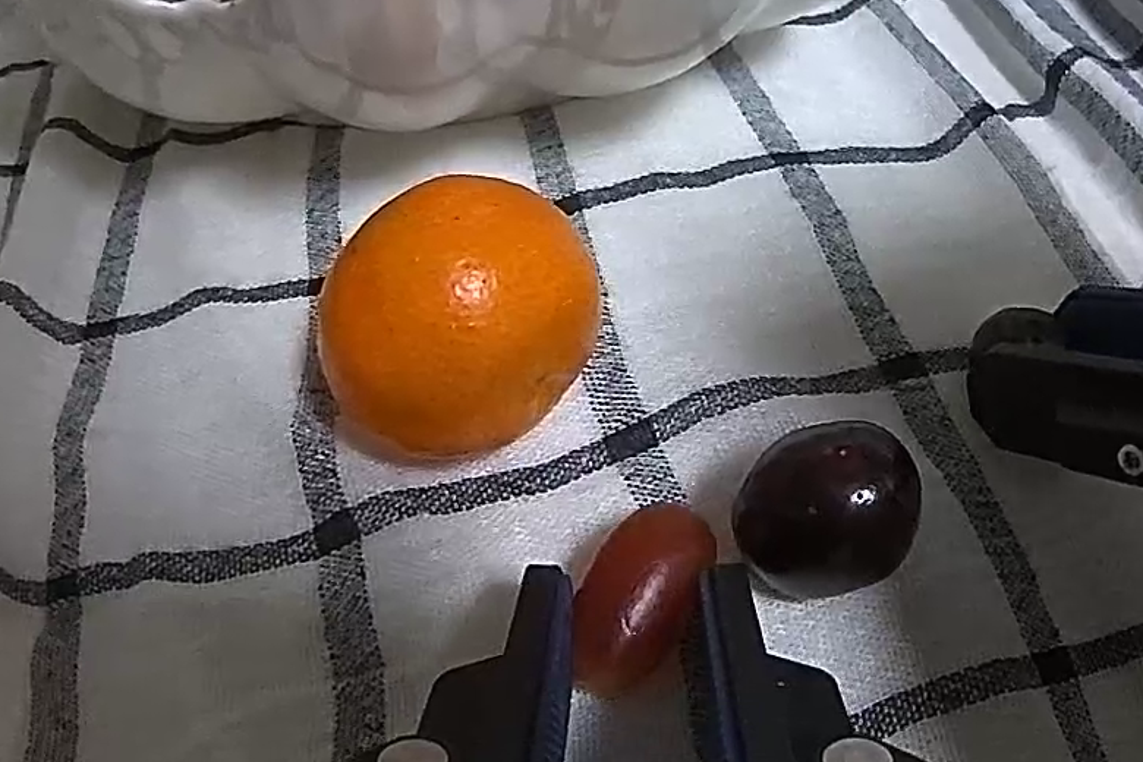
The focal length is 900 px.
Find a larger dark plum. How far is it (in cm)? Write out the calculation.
Pixel: (825, 510)
Endpoints: (733, 538), (921, 482)
Apparent span = √((921 − 733)² + (538 − 482)²) = 196 px
Real span ≈ 2.9 cm
Depth = focal length × real span / apparent span = 900 × 2.9 / 196 = 13.3 cm
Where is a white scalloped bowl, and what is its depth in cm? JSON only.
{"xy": [409, 53], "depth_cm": 14.5}
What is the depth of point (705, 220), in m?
0.185
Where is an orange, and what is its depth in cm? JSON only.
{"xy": [457, 334], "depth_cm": 12.4}
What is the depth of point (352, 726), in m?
0.118
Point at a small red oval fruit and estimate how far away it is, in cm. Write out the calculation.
Pixel: (642, 588)
Endpoints: (596, 694), (675, 505)
Apparent span = √((675 − 596)² + (694 − 505)²) = 205 px
Real span ≈ 2.9 cm
Depth = focal length × real span / apparent span = 900 × 2.9 / 205 = 12.7 cm
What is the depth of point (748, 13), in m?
0.176
